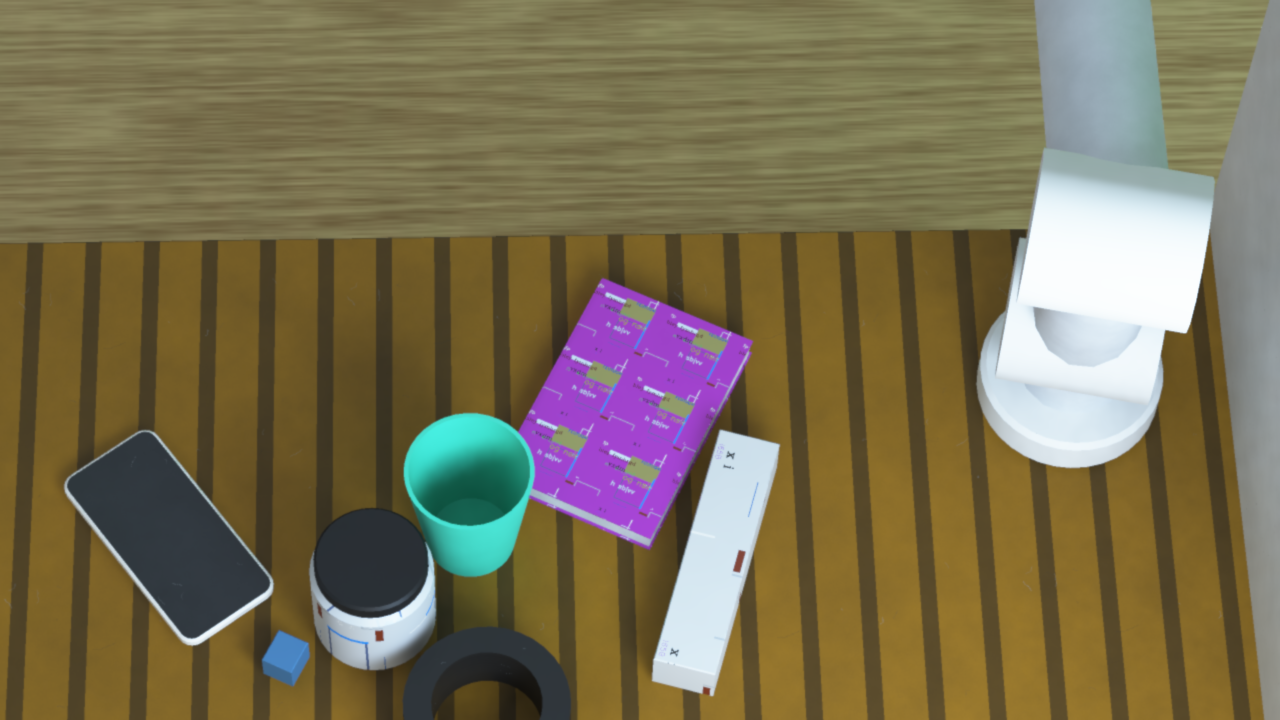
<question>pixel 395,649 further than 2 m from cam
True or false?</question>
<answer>True</answer>
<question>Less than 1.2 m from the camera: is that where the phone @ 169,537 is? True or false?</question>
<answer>False</answer>
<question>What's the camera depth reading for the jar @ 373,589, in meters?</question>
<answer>Around 2.78 m</answer>
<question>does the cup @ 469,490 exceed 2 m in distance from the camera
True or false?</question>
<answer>True</answer>
